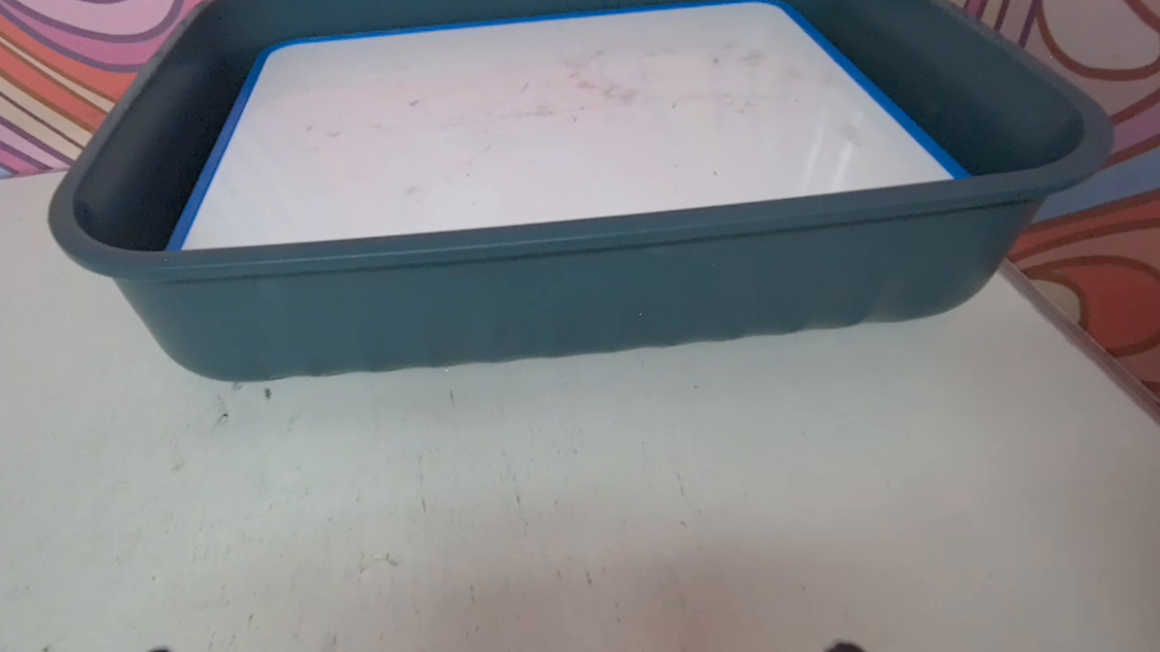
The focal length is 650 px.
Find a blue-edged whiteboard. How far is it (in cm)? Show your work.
Position in the image: (599, 115)
Edges: (213, 151), (878, 89)
Apparent size = sqrt((878 - 213)^2 + (151 - 89)^2) = 668 px
Real size: about 30.4 cm
Depth = focal length * real size / apparent size = 650 * 30.4 / 668 = 29.6 cm
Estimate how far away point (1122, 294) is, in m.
0.294
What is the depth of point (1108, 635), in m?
0.178
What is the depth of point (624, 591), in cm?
19.3
